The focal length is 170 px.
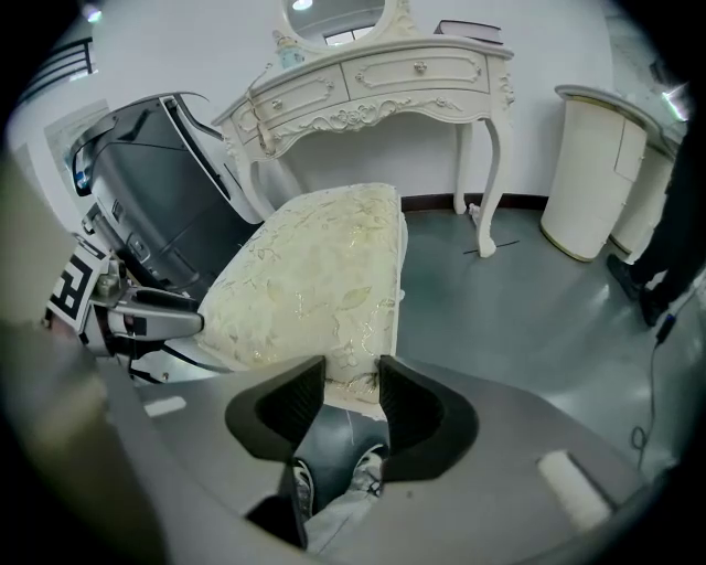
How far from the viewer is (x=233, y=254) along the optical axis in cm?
64.5

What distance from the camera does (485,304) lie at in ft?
1.62

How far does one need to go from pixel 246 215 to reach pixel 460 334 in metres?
1.00

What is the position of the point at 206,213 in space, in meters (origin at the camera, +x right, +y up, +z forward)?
(-0.583, 0.257, 0.523)

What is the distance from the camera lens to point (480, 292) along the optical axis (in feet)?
1.72

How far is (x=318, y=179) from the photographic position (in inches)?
35.52

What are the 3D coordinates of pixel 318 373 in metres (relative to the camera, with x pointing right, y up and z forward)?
(-0.021, -0.060, 0.096)

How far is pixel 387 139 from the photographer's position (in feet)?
2.25

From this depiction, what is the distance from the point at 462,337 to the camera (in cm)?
45.3

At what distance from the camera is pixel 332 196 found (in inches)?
10.10

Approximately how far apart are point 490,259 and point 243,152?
107.2cm

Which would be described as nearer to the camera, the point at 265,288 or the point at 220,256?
the point at 265,288

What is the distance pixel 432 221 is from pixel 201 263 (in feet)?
3.65

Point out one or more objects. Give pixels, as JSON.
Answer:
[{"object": "white dressing table", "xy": [382, 83]}]

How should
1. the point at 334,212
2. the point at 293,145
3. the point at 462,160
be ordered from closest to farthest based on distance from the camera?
the point at 334,212 < the point at 462,160 < the point at 293,145

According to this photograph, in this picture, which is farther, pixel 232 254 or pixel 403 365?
pixel 232 254

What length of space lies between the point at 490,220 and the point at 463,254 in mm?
188

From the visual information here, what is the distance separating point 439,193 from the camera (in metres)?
0.84
